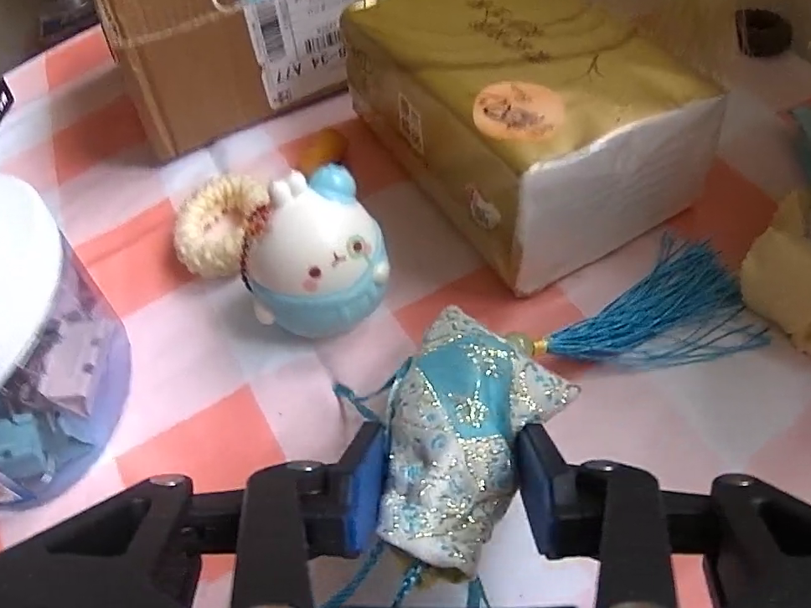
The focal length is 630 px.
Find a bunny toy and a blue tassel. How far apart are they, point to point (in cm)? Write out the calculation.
Bunny toy: pixel (320, 255), depth ≈ 18.2 cm
Blue tassel: pixel (655, 314), depth ≈ 21.2 cm
Gap in the image plane ≈ 11.2 cm
Depth gap = 21.2 − 18.2 = 3.0 cm
Distance = √(gap in the image plane² + depth gap²) = √(11.2² + 3.0²) = 11.6 cm
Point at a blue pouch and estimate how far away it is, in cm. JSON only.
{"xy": [451, 450], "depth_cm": 13.1}
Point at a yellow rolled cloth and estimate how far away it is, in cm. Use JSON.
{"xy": [806, 280], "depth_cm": 19.0}
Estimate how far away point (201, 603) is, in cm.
15.5
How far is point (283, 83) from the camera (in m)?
0.278
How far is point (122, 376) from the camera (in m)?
0.198
